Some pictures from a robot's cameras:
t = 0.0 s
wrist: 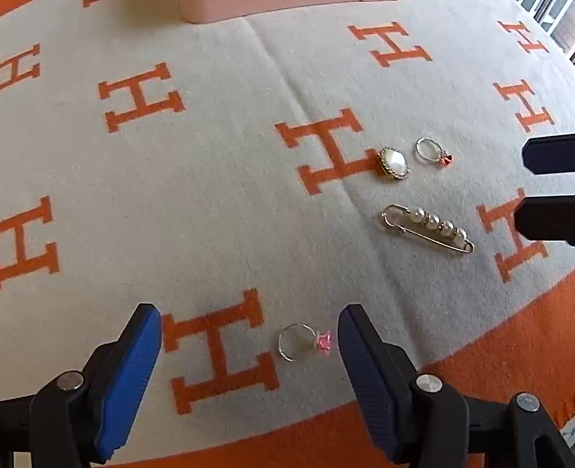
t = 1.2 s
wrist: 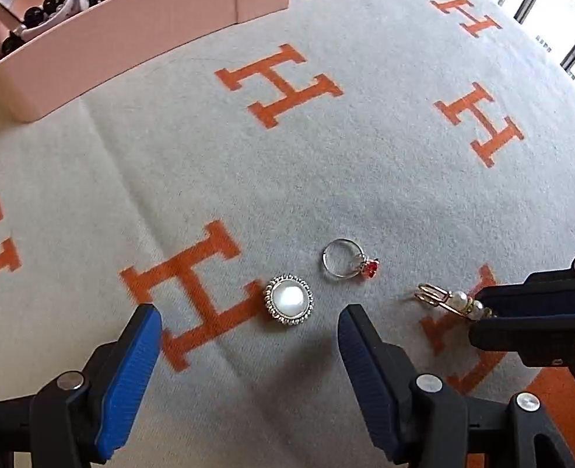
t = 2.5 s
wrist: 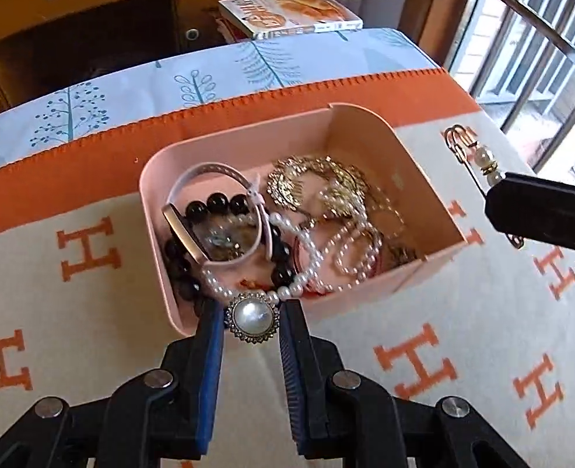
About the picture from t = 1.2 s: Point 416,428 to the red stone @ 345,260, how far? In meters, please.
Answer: 0.079
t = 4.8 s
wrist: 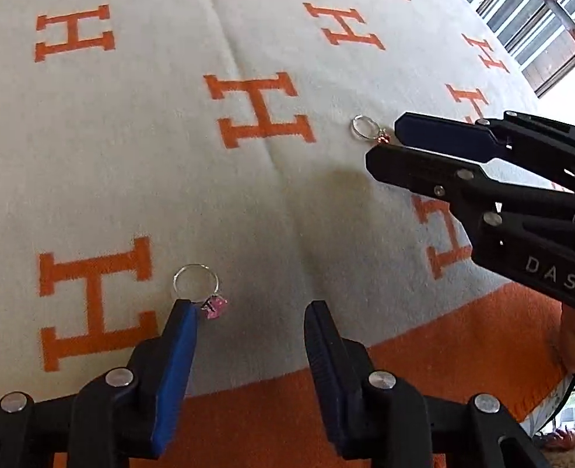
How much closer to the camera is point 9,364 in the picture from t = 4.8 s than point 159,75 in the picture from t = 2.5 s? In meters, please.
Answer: 0.231
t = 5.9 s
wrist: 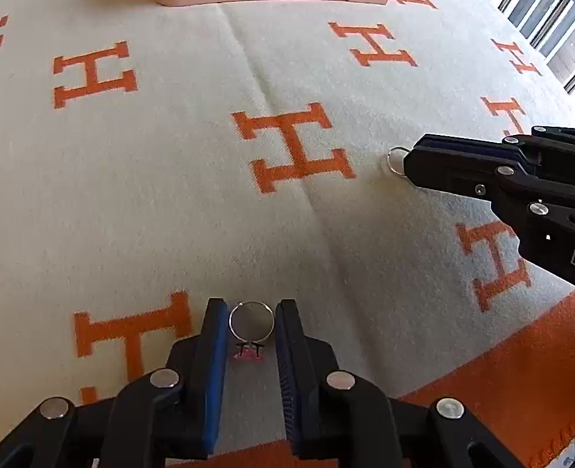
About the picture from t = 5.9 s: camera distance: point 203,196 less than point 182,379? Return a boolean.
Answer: false
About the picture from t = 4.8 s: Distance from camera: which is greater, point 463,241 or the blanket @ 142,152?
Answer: point 463,241
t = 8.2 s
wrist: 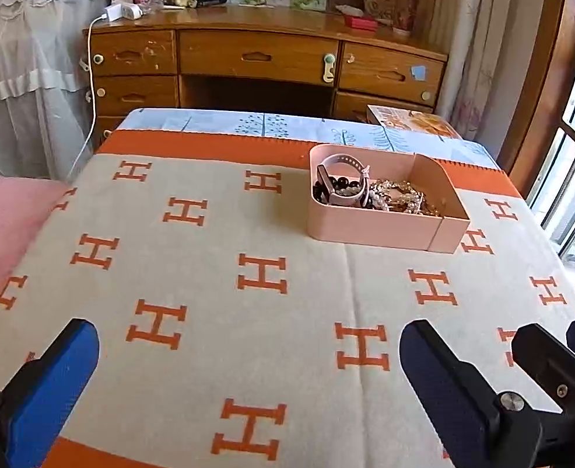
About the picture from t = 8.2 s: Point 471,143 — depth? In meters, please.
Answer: 0.619
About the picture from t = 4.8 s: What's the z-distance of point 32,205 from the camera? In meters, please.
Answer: 0.117
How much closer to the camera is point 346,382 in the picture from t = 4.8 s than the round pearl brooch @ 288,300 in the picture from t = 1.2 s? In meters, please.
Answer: 0.050
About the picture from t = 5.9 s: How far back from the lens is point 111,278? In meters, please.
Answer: 0.124
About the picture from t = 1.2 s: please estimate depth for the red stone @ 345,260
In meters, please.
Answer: 0.141
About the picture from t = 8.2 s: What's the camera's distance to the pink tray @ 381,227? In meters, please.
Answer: 0.362
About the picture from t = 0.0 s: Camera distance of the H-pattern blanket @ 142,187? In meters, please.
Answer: 0.168
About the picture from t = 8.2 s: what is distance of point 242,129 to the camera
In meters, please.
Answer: 0.547
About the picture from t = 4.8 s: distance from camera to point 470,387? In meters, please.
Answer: 0.154
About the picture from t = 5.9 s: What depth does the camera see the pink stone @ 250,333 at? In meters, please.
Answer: 0.127
